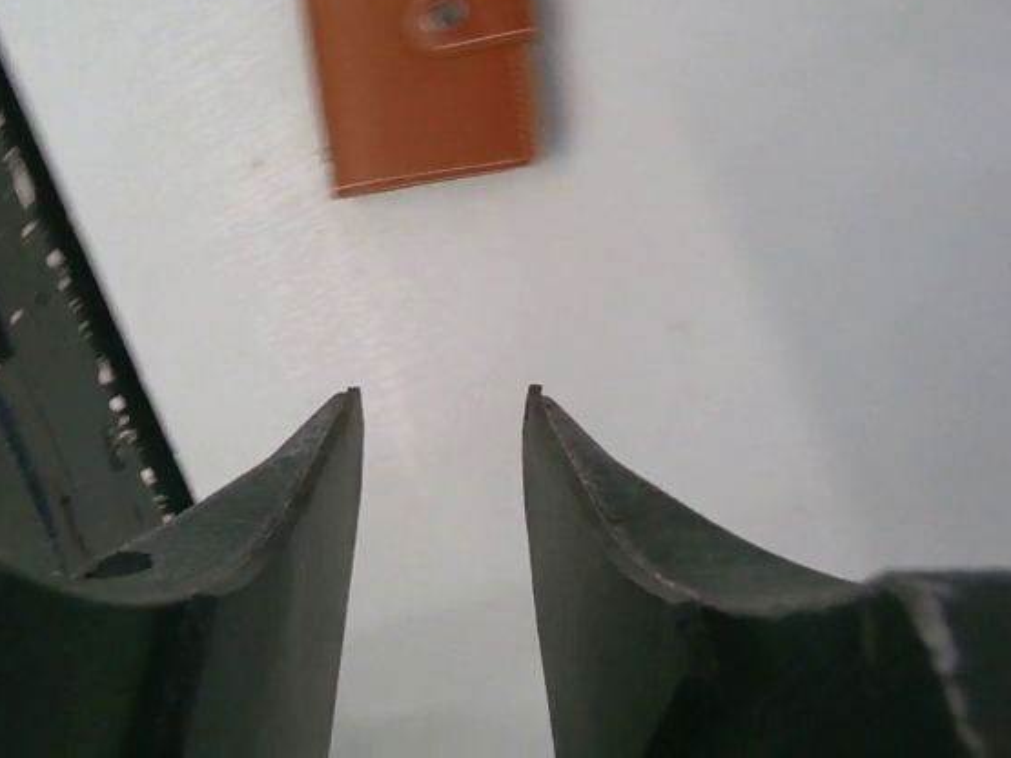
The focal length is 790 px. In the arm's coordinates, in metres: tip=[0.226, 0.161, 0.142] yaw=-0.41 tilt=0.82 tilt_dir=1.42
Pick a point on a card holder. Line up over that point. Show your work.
Card holder: at (418, 2)
Spot straight below the gripper: (547, 326)
Error right in the picture ≈ -0.041 m
Error up in the picture ≈ 0.110 m
Picture right, in the arm's axes = (cos(yaw), sin(yaw)) = (cos(-0.41), sin(-0.41)) = (0.917, -0.399)
Picture up, in the arm's axes = (-sin(yaw), cos(yaw)) = (0.399, 0.917)
Move = error right × picture right + error up × picture up = -0.041 × (0.917, -0.399) + 0.110 × (0.399, 0.917) = (0.006, 0.117) m
New position = tip + move = (0.226, 0.161) + (0.006, 0.117) = (0.232, 0.278) m
Distance to move = √(0.006² + 0.117²) = 0.117 m
Lined up before the move (within 0.02 m)? 0.117 ≥ 0.02, so no
